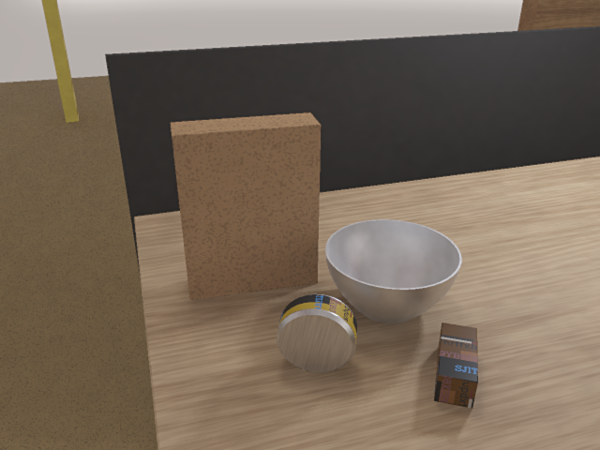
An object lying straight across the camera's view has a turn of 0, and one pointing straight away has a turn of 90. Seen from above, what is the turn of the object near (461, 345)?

Roughly 75°.

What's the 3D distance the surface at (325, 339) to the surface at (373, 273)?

Roughly 7.5 inches.

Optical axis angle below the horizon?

Roughly 28°.

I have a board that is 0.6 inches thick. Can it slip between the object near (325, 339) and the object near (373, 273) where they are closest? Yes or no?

Yes.

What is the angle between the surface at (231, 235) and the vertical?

Roughly 0°.

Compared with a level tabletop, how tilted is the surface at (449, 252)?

Roughly 79°.

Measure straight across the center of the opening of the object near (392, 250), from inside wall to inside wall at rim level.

Roughly 6.2 inches.

